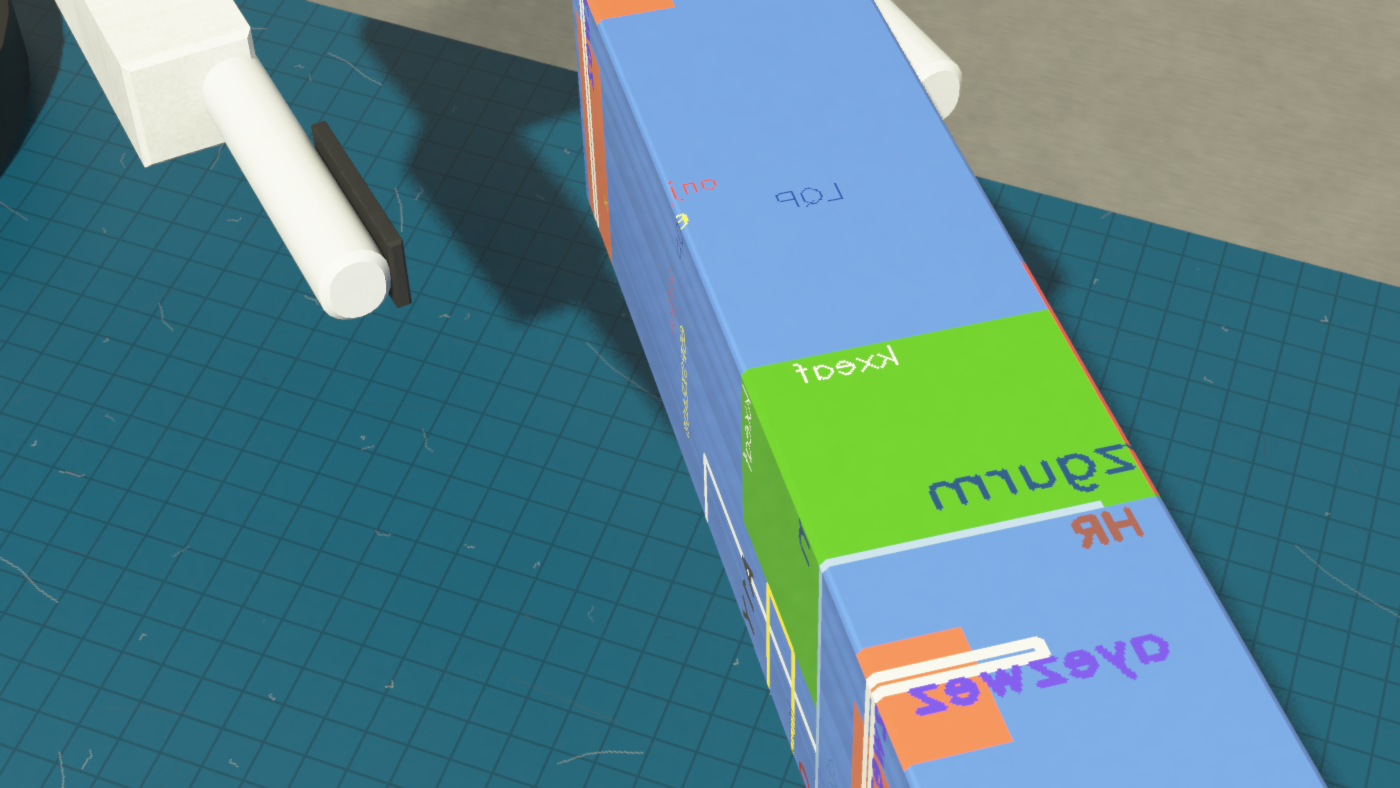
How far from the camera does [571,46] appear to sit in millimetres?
1795

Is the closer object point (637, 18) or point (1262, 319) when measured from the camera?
point (637, 18)

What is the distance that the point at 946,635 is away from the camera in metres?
0.241

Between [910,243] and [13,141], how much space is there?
39.9 cm

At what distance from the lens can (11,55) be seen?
2.017ft

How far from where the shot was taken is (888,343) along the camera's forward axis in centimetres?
27.4

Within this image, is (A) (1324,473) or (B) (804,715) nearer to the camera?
(B) (804,715)

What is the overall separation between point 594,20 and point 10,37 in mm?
337

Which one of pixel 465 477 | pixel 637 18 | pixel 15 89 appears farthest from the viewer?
pixel 15 89

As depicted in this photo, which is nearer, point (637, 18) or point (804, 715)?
point (804, 715)

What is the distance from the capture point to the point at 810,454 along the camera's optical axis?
26.1 cm

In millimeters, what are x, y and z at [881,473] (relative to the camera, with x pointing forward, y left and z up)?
(258, -21, -9)

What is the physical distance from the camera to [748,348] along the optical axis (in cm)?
27.4

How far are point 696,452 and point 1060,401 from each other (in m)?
0.064

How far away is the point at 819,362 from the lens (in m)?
0.272

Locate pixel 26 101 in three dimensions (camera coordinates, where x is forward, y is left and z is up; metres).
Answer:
(0.629, 0.186, 0.081)

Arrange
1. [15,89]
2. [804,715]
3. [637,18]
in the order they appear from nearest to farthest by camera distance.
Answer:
1. [804,715]
2. [637,18]
3. [15,89]

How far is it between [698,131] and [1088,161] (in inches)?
57.44

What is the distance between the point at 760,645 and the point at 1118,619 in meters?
0.065

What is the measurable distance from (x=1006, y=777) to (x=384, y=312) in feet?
1.266

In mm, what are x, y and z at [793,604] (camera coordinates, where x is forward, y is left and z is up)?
(268, -11, -25)

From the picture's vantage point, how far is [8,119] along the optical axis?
2.019 ft

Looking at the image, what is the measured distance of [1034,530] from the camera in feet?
0.824
